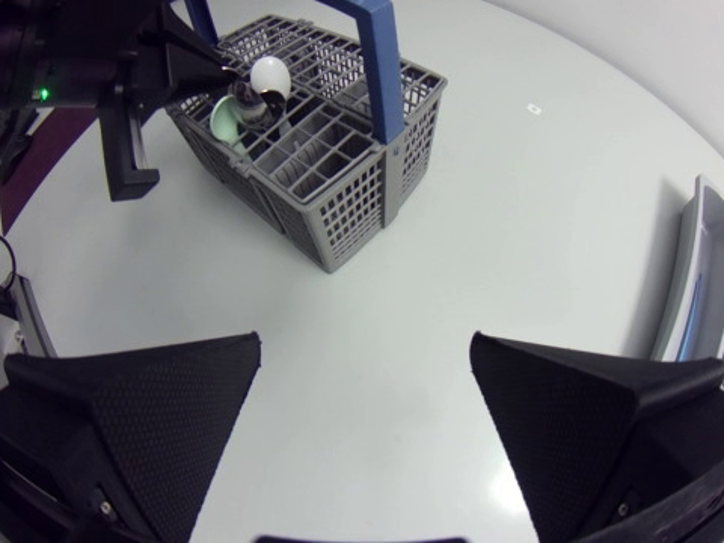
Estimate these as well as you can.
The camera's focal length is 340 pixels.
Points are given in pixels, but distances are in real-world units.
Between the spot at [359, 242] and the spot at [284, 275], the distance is 7.5 cm.
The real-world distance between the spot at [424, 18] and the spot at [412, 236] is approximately 40.6 cm.
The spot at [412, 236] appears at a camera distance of 30.7 cm.
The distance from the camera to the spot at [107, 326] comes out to 29.1 cm.
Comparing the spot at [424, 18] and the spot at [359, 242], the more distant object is the spot at [424, 18].
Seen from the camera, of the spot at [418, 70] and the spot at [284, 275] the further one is the spot at [284, 275].
